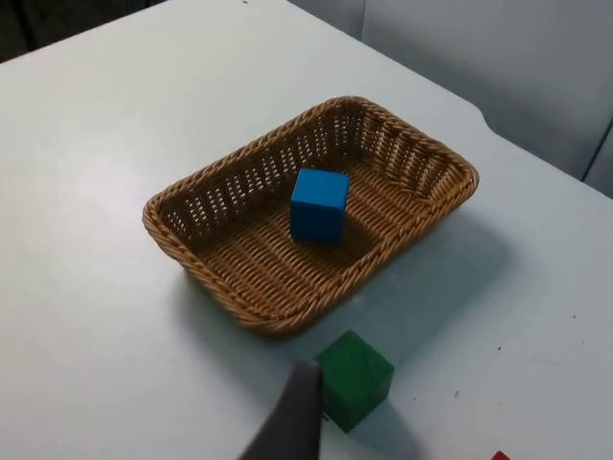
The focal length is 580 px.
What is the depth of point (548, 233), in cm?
63.3
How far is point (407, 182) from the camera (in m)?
0.650
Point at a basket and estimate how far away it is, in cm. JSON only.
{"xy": [220, 220], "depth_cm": 60.0}
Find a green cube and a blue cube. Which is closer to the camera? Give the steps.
Green cube: at (356, 373), depth ≈ 45.0 cm
Blue cube: at (320, 191), depth ≈ 56.3 cm
Depths: 45.0 < 56.3
Closer to the camera: green cube
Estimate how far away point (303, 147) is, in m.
0.647
